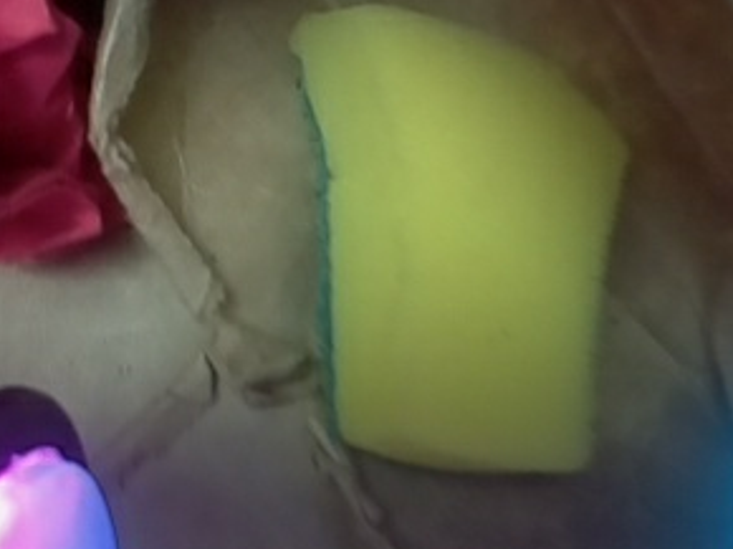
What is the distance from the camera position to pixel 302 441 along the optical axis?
0.124 m

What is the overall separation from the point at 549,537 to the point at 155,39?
9.2 centimetres

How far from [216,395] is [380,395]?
29 millimetres

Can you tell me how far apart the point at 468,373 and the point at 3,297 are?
67mm

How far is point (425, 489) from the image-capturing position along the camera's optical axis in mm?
124

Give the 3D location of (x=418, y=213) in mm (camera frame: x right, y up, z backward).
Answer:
(6, 7, -101)

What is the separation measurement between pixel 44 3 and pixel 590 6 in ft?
0.256

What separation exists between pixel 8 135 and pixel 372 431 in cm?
5.6

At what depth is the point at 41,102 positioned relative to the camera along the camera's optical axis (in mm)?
95

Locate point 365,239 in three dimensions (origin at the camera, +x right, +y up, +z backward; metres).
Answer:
(0.000, 0.004, -0.106)

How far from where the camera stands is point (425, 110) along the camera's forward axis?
10.4cm

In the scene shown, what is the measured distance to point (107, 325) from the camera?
12.2 centimetres

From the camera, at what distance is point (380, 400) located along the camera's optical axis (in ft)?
0.345

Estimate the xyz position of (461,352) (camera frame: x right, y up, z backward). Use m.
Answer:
(0.011, -0.009, -0.101)

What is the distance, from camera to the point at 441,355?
101mm

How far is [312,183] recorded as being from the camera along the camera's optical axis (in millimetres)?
123

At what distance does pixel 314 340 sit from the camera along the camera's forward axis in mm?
120
